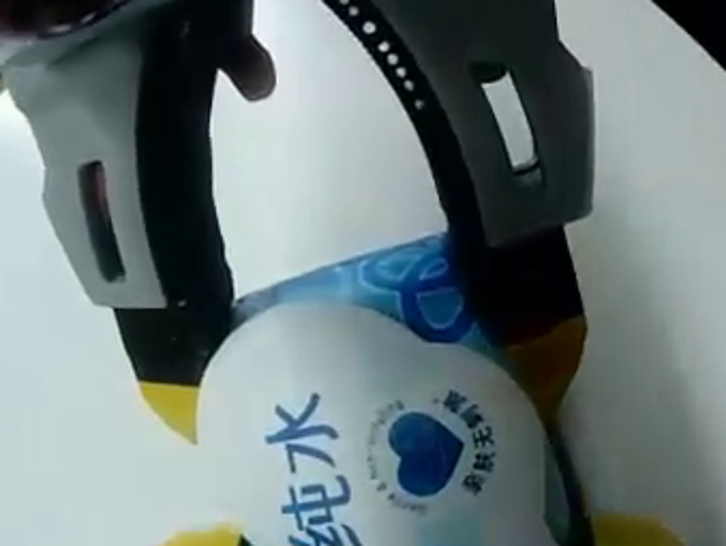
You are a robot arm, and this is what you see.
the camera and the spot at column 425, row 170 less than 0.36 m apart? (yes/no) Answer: yes
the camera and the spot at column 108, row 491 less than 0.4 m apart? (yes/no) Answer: yes
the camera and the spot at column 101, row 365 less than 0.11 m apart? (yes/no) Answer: no
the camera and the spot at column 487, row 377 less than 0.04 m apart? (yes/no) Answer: no
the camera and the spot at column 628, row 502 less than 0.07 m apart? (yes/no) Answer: no
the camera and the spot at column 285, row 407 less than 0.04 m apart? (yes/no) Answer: no
